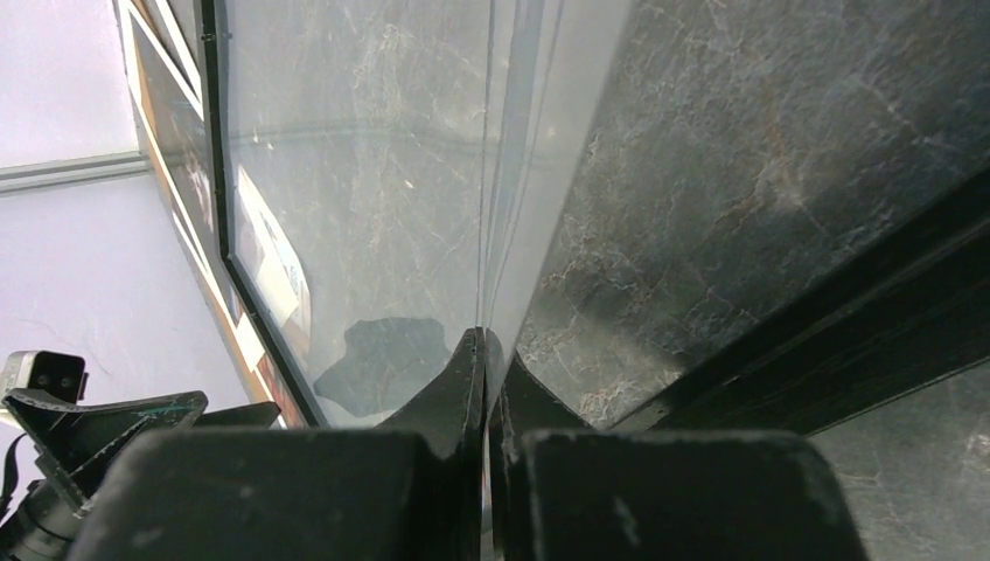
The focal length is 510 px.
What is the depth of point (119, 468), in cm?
3.2
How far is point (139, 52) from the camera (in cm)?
52.2
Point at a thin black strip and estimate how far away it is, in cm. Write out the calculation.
Pixel: (820, 365)
Opposite edges: (801, 297), (876, 406)
Span in pixels = √((876 - 801)² + (406 - 297)²) = 132 px
Real span ≈ 2.4 cm
Distance from the camera = focal length · real span / span in pixels = 510 · 2.4 / 132 = 9.3 cm
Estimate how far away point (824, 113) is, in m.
0.087
